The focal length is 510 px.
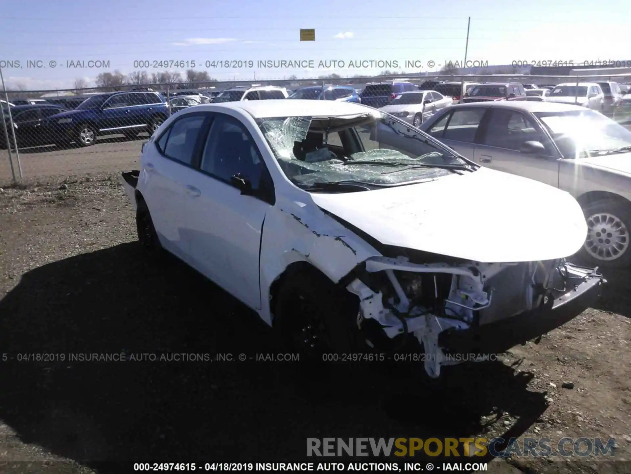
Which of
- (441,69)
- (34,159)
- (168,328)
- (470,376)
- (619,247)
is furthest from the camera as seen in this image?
(441,69)

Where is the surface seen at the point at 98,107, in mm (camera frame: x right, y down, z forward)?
(-7009, -4165, 16500)

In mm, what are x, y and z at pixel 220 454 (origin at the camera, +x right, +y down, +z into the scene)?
(-530, 1214, 2857)

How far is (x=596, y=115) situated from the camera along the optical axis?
21.6 ft

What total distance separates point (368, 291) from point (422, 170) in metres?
1.55

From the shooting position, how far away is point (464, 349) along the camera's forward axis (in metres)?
2.71

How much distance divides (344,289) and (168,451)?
1.35 meters

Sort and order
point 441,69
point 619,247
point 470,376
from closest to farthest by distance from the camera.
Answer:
point 470,376, point 619,247, point 441,69

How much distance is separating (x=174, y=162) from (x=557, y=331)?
3636 mm

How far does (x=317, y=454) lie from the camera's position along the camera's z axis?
2891mm

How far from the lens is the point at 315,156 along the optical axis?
4047mm

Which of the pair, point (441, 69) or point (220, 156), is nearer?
point (220, 156)

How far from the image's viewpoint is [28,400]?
337cm

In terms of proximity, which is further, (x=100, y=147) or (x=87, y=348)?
(x=100, y=147)

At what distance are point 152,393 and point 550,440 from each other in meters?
2.49

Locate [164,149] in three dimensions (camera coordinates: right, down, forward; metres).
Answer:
(-1.48, -0.86, 5.03)

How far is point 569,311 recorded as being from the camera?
3.14 m

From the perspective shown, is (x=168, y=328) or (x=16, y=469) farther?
(x=168, y=328)

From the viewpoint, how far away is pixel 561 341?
405 centimetres

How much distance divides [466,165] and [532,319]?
1709 millimetres

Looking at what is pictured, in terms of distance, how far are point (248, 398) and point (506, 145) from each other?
477cm

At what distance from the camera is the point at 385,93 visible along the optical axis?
68.7 ft

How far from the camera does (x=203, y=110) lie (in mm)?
4559
